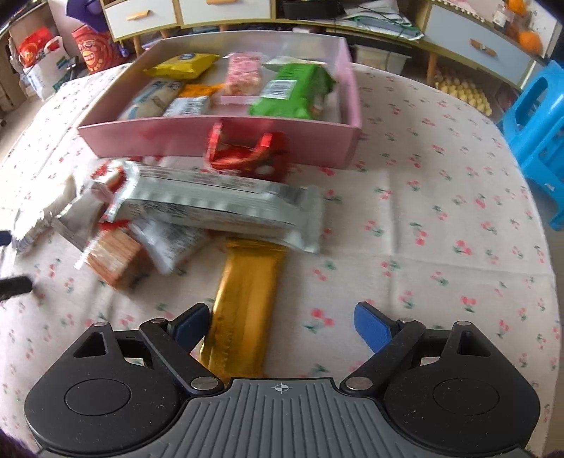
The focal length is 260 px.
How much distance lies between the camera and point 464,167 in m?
0.212

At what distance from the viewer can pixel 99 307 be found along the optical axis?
15.0cm

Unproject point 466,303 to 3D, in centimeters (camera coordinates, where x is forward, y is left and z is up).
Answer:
(15.4, -13.4, -4.4)

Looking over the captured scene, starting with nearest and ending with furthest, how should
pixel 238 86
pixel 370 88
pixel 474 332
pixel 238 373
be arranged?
pixel 474 332
pixel 238 373
pixel 238 86
pixel 370 88

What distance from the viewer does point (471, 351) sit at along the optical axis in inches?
2.66

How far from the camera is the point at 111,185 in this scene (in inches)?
6.56

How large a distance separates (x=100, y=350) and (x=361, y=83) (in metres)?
0.344

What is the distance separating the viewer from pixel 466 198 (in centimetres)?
19.5

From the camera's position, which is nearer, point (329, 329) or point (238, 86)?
point (329, 329)

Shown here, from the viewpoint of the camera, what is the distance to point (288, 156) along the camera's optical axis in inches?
6.77

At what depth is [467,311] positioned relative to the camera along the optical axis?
0.498 feet

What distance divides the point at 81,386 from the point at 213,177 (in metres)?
0.133

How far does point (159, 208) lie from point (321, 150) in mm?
122

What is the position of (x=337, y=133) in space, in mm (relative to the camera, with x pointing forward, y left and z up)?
(171, -38, 77)

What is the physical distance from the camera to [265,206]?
15.6cm

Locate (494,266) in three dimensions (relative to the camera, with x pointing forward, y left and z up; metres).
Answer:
(0.166, -0.175, -0.019)

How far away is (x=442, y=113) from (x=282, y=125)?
0.226 meters

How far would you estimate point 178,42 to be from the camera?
258mm

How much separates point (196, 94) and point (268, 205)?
0.541 feet

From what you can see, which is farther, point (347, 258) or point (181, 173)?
point (347, 258)

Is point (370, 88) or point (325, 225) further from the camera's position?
point (370, 88)

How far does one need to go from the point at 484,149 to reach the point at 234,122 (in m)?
0.278

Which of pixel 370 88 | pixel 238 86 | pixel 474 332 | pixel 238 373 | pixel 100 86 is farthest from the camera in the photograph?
pixel 100 86
